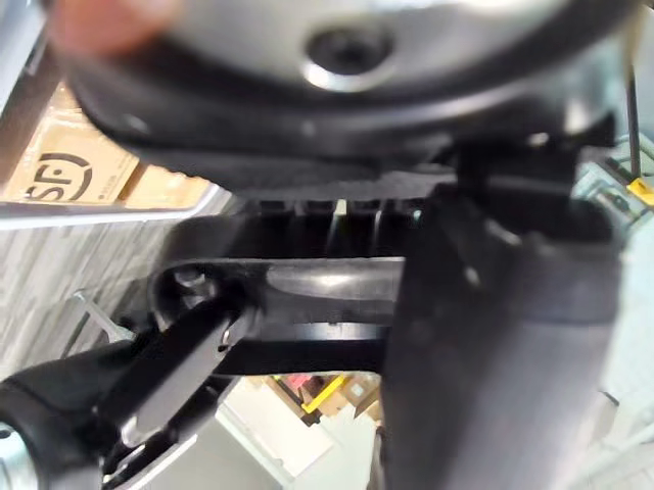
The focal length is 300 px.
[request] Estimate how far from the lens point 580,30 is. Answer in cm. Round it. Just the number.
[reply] 4
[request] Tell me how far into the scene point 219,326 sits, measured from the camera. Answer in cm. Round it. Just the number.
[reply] 14
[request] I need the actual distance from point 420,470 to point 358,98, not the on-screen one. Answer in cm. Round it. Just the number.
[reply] 7
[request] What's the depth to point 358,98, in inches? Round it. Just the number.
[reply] 2
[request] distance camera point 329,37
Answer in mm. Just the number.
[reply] 39
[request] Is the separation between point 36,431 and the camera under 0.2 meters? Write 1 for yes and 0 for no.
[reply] 1
